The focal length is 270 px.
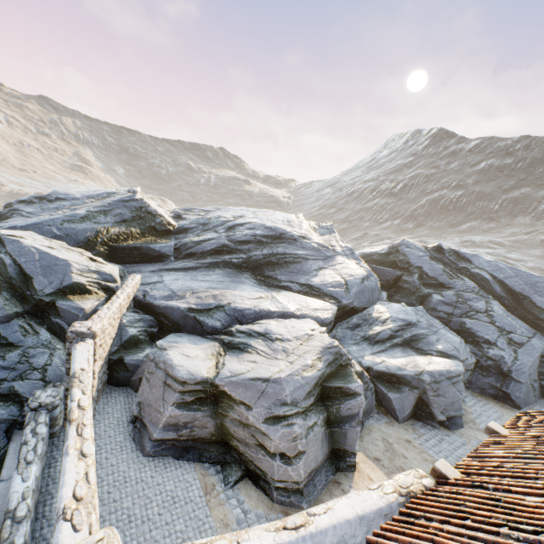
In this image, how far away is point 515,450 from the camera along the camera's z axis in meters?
5.97

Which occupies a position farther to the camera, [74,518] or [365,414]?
[365,414]

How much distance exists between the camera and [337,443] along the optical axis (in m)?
8.64

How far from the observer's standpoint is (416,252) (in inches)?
840

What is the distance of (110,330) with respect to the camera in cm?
951

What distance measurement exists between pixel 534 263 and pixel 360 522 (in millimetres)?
60891

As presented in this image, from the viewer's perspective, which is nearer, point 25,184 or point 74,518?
point 74,518

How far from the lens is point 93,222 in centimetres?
1439

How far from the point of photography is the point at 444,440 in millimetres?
10953

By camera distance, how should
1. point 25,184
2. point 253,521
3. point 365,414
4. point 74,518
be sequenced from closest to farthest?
point 74,518 → point 253,521 → point 365,414 → point 25,184

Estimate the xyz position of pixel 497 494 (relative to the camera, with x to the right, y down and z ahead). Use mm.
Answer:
(3737, 3681, 4504)

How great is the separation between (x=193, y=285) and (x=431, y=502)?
1171cm

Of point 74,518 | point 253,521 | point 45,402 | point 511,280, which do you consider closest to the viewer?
point 74,518

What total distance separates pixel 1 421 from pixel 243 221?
15.3m

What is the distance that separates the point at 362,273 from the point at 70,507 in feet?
53.4

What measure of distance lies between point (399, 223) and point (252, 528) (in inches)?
3374

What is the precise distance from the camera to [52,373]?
8.62 m

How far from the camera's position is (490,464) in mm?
5527

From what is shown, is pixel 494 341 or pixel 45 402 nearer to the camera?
pixel 45 402

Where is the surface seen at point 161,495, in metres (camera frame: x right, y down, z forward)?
(-2.81, 5.70, 6.95)

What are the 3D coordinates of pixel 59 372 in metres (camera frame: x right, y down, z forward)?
(-6.84, 3.24, 8.74)

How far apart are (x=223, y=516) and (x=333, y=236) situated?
1777 cm

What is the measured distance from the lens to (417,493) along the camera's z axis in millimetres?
5094
